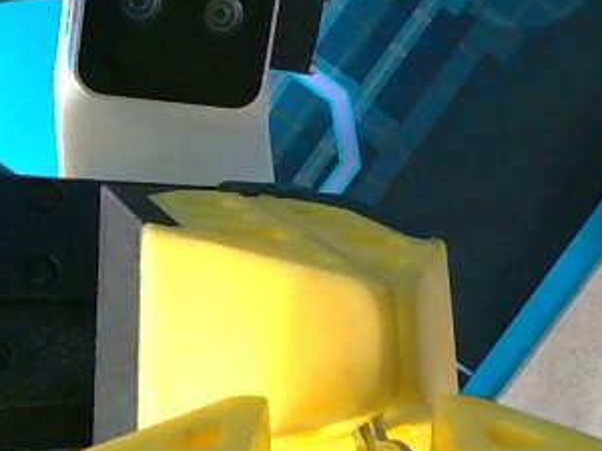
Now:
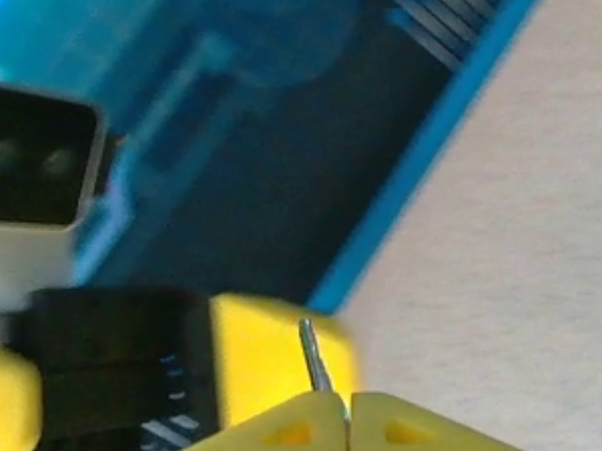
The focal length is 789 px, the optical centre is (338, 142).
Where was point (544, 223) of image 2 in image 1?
out of view
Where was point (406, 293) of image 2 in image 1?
out of view
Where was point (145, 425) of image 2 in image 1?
hidden
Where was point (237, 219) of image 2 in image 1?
[474, 171]
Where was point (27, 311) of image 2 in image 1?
hidden
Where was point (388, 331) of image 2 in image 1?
out of view
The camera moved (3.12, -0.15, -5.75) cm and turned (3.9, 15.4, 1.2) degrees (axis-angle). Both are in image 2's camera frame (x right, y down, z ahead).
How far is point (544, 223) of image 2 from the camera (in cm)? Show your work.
Match in image 1: out of view, so can't triangulate
Depth: about 58.7 cm
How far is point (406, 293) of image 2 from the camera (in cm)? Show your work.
Match in image 1: out of view, so can't triangulate
Depth: about 67.5 cm
